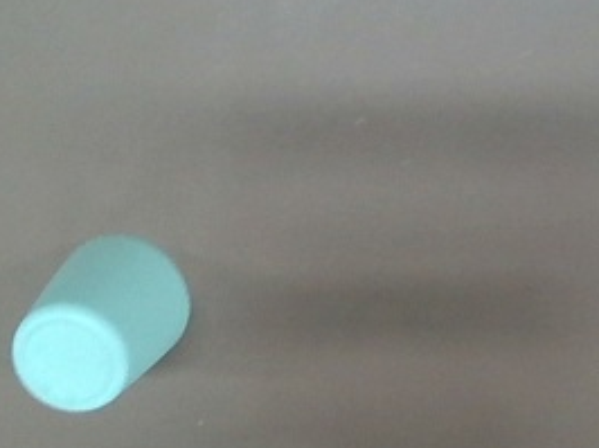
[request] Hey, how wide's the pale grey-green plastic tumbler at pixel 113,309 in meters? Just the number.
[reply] 0.064
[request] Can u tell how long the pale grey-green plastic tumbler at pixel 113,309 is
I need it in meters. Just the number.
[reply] 0.100
